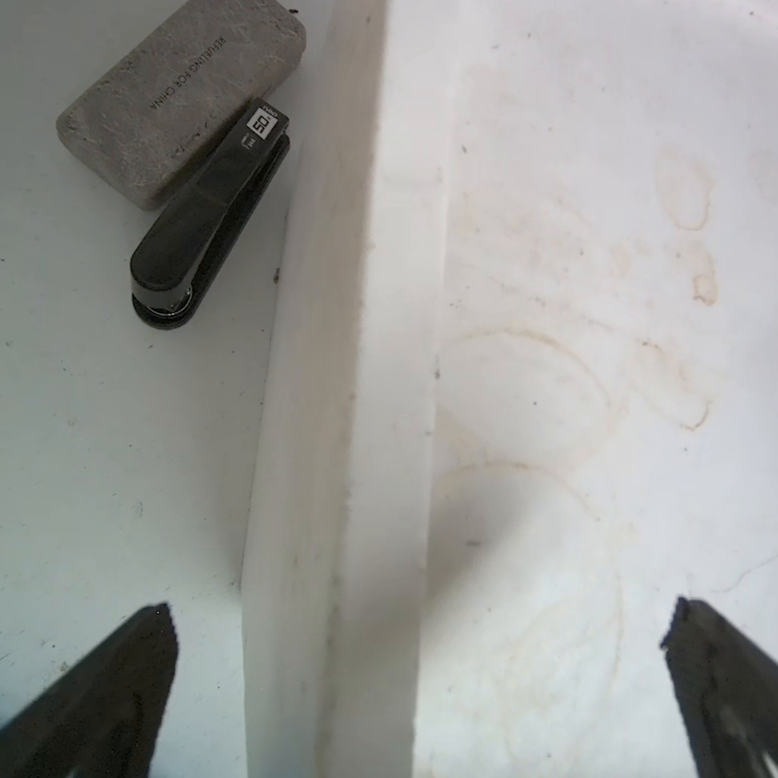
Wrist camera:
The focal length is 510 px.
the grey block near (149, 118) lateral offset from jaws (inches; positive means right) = -7
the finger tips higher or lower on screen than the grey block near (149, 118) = lower
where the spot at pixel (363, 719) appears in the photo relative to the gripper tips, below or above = below
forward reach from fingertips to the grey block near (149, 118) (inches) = 11
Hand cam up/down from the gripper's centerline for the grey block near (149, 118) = up
